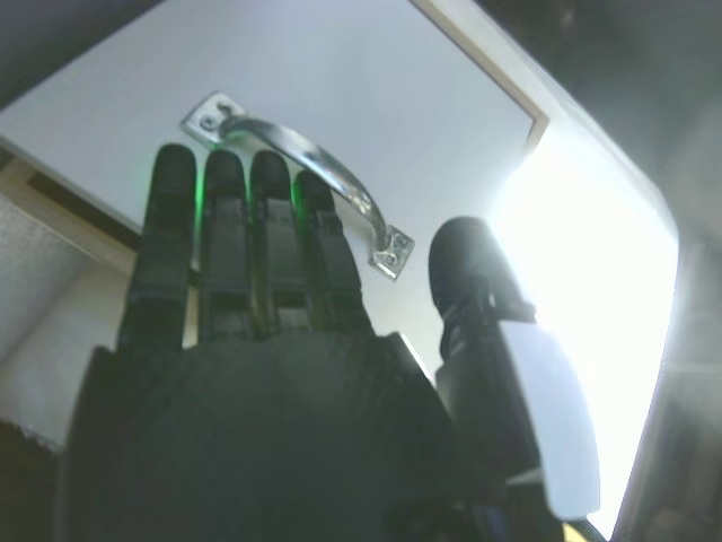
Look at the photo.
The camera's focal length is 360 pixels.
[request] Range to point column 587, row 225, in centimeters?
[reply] Approximately 57.9 cm.
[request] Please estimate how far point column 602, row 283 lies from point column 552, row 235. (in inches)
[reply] It's about 5.2 in.
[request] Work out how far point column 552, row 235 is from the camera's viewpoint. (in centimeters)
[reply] 54.5 cm from the camera.
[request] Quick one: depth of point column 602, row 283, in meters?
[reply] That's 0.578 m.
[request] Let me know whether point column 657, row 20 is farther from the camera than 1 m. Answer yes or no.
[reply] No.
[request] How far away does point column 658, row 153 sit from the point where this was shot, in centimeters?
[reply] That's 70.8 cm.
